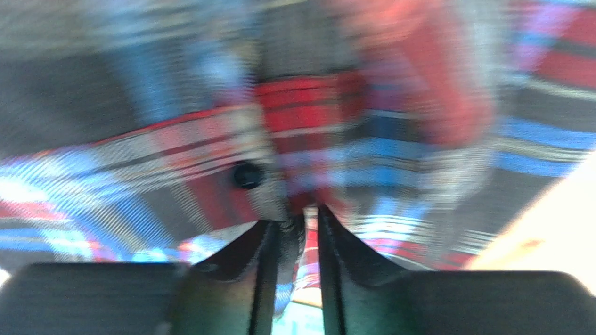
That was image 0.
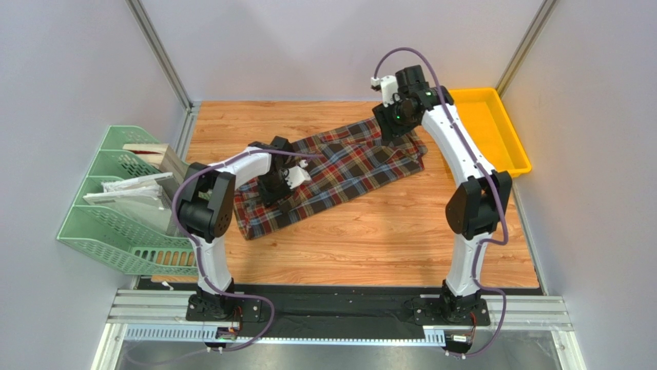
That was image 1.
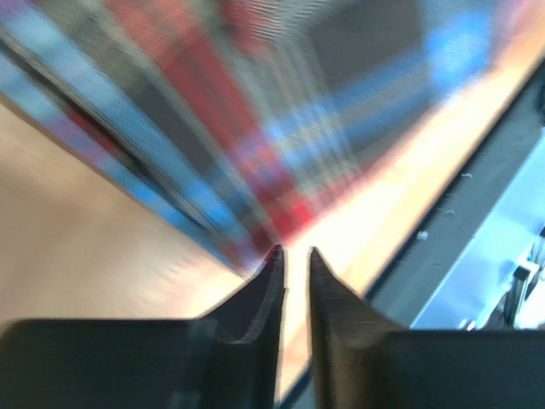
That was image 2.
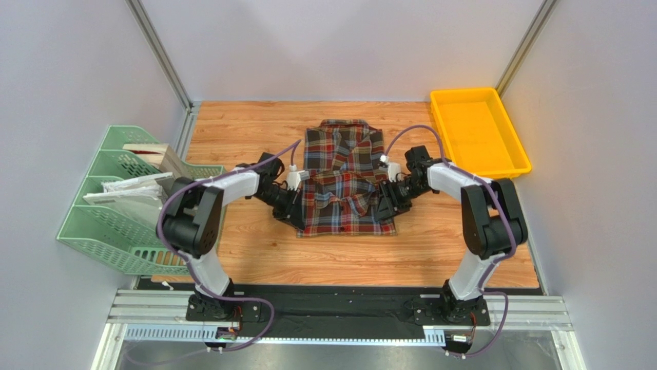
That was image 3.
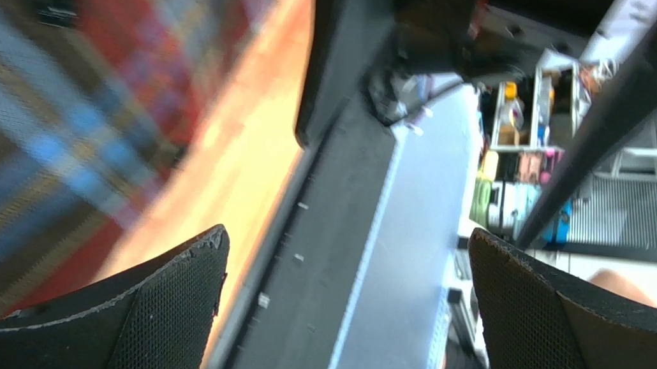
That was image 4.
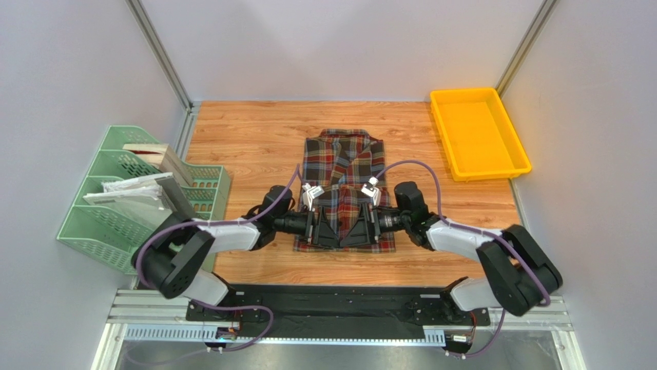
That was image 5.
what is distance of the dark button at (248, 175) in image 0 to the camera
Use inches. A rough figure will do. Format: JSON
{"result_in": 5}
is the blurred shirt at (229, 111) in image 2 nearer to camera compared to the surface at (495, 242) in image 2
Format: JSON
{"result": true}
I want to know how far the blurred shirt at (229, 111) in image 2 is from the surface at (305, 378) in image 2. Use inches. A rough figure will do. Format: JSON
{"result_in": 9}
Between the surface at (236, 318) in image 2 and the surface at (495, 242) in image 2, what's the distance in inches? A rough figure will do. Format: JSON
{"result_in": 21}
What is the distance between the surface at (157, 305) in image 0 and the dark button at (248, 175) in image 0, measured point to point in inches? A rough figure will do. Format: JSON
{"result_in": 3}
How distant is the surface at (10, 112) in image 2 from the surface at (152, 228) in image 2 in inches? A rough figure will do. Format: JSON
{"result_in": 2}
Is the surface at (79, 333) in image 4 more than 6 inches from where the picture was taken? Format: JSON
{"result": false}
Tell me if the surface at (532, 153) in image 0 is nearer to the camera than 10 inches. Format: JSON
{"result": true}
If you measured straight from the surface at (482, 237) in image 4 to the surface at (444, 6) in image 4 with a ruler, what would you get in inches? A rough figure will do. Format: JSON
{"result_in": 4}
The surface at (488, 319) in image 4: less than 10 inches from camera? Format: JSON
{"result": true}
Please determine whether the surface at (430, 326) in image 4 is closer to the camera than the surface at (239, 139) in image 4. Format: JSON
{"result": false}
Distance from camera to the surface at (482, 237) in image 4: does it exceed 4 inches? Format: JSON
{"result": true}
